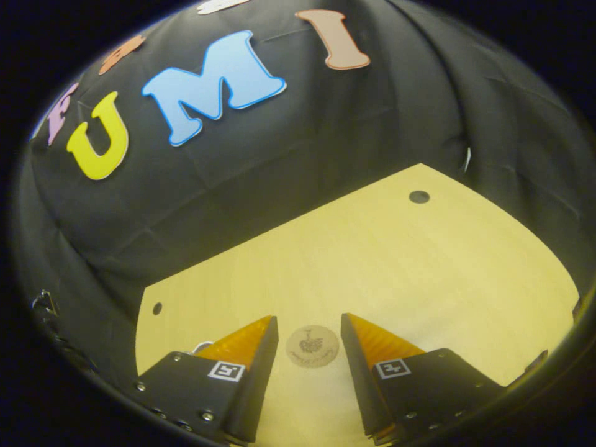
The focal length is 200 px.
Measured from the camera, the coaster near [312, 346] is 26 centimeters away.
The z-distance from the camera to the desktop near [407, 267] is 32 centimeters.
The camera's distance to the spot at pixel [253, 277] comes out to 44 centimeters.
